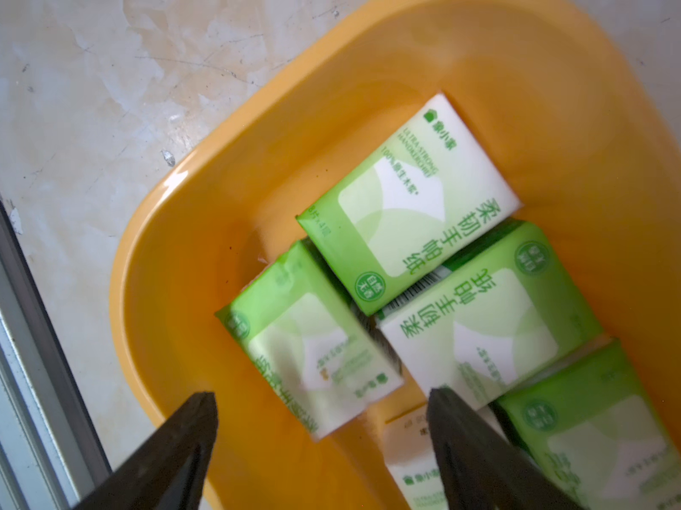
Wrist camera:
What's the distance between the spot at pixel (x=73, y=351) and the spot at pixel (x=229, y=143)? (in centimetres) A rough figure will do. about 17 centimetres
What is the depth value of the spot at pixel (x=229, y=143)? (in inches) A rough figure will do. about 3 inches
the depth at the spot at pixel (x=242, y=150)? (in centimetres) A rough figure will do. about 9 centimetres
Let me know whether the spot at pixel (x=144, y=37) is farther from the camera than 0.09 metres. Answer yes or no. yes
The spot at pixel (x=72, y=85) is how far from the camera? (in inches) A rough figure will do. about 5 inches
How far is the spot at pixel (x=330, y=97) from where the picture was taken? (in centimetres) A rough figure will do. about 10 centimetres
